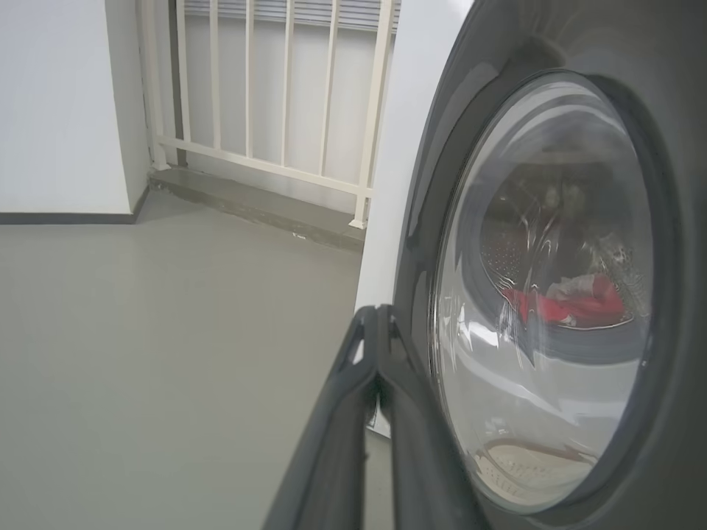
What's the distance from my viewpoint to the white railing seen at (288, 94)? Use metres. 1.40
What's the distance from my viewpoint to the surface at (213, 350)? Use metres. 0.88
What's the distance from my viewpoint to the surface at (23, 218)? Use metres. 1.30
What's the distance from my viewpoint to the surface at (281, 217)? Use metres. 1.47
